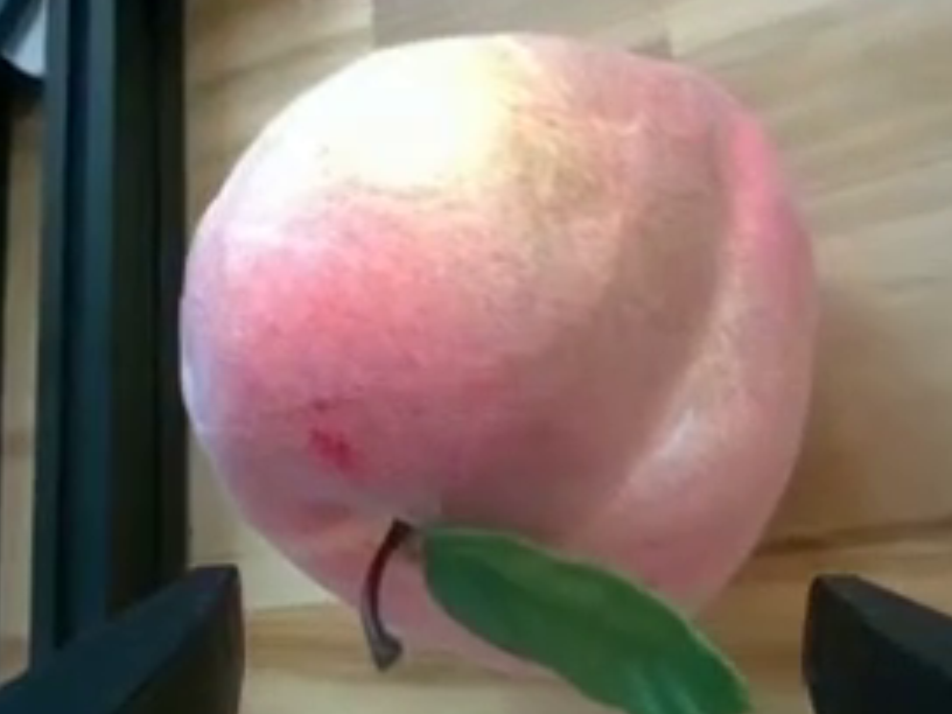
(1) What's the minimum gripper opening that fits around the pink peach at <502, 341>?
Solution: Approximately 6.9 centimetres.
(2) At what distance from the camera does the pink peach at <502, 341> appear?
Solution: 11.0 centimetres, roughly.
